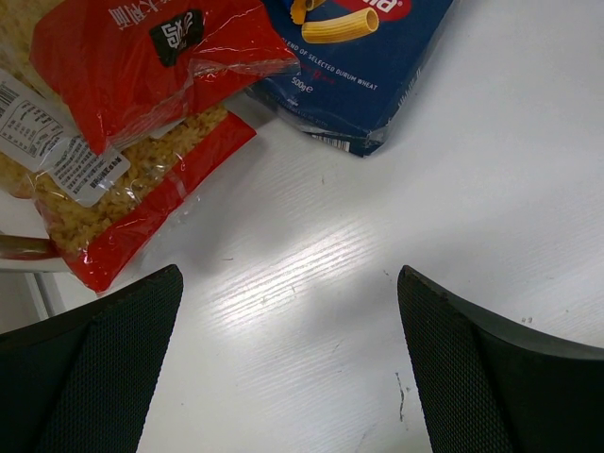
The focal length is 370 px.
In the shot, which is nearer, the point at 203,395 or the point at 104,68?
the point at 104,68

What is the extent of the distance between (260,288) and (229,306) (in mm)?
34

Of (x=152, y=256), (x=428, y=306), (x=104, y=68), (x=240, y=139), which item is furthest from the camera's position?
(x=152, y=256)

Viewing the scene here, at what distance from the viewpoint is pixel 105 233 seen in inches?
9.99

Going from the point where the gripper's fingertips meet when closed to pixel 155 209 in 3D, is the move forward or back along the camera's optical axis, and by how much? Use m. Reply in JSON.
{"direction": "forward", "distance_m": 0.119}

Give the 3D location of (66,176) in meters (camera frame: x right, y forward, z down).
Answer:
(-0.160, 0.249, -0.036)

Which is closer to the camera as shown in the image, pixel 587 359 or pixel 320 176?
pixel 587 359

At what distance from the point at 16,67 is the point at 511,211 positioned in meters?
0.39

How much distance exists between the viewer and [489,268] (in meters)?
0.32

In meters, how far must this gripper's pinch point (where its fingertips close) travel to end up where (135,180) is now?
0.16

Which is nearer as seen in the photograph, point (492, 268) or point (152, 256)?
point (492, 268)

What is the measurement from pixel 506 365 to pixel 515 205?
295mm

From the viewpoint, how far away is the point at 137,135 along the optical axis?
9.07 inches

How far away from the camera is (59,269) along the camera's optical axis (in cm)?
26.8

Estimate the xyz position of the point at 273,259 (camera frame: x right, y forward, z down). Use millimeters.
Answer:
(-27, 347, 27)

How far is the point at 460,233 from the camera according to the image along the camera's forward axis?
1.067 feet

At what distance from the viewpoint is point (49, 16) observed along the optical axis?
0.22 meters

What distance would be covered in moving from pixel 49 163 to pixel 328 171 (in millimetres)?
220

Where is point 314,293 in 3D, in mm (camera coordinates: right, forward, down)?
(12, 338, 57)

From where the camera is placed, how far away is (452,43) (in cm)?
34.4

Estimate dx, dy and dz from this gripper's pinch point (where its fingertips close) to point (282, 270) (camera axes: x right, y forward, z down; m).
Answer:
(-0.012, 0.195, 0.021)

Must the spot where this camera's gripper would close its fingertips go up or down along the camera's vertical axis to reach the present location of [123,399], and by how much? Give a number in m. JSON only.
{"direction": "down", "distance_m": 0.031}

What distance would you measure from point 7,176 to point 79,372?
23.7 cm

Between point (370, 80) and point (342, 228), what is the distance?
0.13m

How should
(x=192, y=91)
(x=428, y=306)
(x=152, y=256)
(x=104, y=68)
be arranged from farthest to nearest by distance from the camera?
1. (x=152, y=256)
2. (x=192, y=91)
3. (x=104, y=68)
4. (x=428, y=306)

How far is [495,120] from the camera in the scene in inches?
13.05

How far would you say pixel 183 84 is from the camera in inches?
9.94
